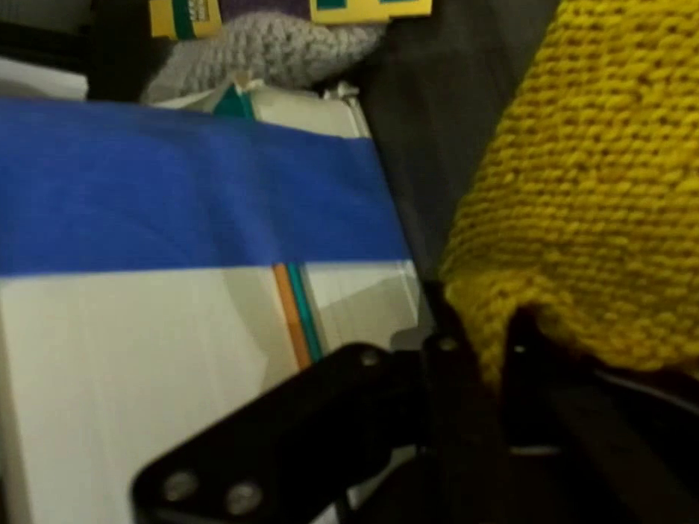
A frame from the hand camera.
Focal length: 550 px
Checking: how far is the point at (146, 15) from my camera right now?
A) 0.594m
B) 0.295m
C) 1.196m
B)
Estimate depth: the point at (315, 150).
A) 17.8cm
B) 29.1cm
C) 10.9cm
A)
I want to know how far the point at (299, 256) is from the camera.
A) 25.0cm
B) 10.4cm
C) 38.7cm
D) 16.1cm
D)
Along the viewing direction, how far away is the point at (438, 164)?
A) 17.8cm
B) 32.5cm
A)
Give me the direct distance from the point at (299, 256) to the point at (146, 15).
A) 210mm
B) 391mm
A)
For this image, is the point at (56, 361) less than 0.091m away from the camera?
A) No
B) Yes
A)
